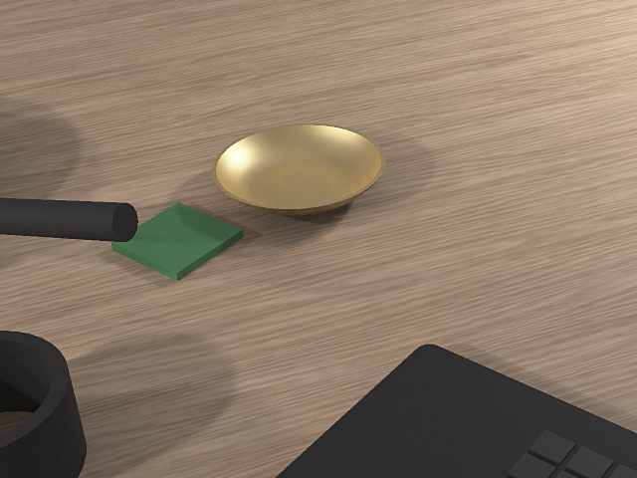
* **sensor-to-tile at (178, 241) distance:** 0.665 m
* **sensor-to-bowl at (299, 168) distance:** 0.738 m
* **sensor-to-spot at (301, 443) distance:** 0.516 m
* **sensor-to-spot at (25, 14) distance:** 1.038 m
